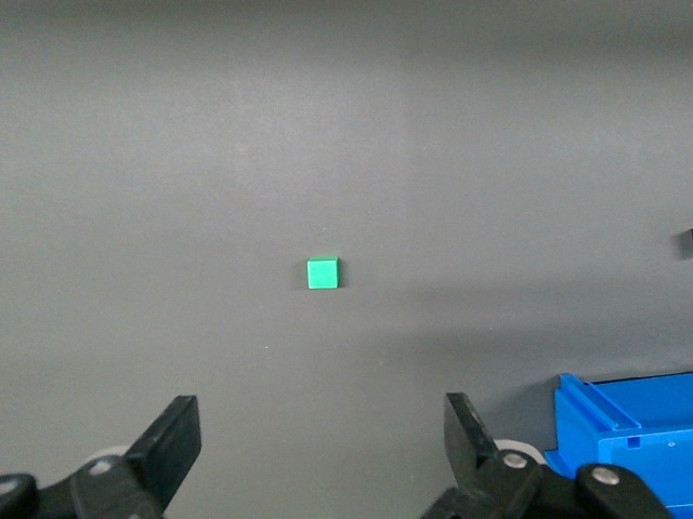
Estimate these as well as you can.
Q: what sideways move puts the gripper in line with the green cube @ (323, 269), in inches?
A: left 1.0
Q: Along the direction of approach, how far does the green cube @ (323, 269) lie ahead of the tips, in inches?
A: 15.3
